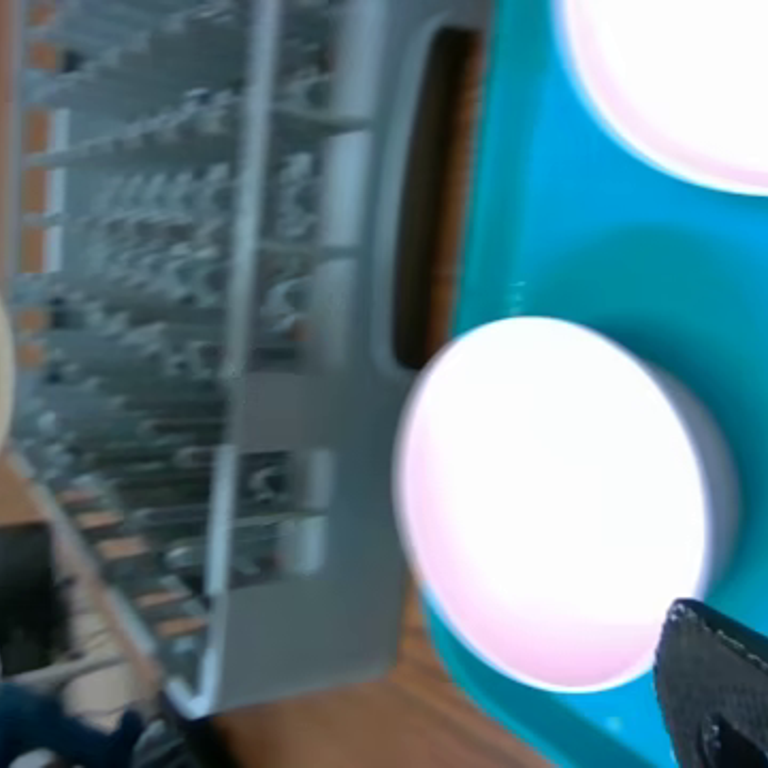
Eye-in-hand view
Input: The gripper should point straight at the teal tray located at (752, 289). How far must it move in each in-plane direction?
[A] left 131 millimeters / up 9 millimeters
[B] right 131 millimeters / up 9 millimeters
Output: B
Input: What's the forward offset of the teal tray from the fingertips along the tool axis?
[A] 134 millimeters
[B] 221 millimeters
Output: A
